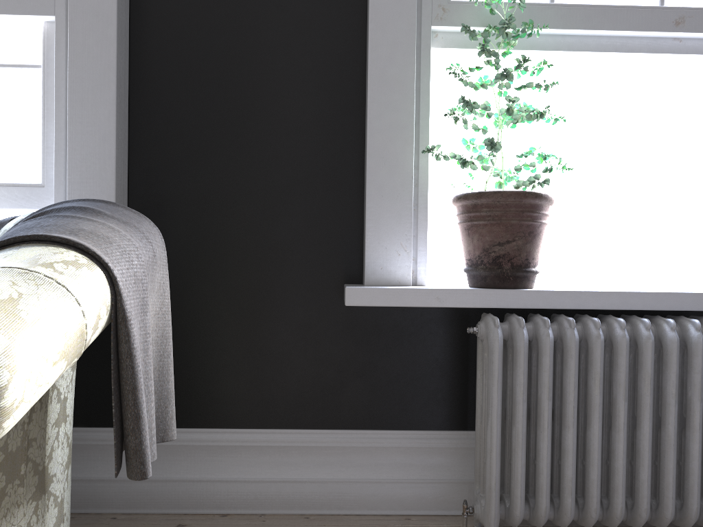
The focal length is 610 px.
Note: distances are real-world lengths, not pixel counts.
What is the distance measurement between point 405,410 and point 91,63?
5.85ft

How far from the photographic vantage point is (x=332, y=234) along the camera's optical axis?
7.96 feet

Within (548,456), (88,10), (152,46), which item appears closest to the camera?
(548,456)

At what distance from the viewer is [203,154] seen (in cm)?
240

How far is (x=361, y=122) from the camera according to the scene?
95.2 inches

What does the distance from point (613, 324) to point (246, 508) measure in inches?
60.9

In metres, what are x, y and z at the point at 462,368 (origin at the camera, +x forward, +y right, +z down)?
(2.45, 0.45, 0.37)

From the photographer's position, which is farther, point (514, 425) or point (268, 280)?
point (268, 280)

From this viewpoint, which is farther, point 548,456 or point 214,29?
point 214,29

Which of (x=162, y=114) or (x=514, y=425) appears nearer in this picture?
(x=514, y=425)

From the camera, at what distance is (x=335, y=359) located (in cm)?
243

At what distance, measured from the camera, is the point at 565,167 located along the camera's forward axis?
2145mm

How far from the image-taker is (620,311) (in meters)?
2.46

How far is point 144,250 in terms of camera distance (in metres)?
1.28

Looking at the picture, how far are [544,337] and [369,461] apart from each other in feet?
2.83

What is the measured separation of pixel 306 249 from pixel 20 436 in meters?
1.40

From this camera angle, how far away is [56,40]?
227 centimetres

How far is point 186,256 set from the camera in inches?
94.9

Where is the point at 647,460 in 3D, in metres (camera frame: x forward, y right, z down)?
(2.08, 1.01, 0.63)

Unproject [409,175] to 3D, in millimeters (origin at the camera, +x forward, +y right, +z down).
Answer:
(2289, 218, -377)

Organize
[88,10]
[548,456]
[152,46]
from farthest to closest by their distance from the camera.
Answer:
[152,46] > [88,10] > [548,456]

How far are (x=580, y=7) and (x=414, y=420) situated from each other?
1731 mm

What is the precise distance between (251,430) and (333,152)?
1.15m
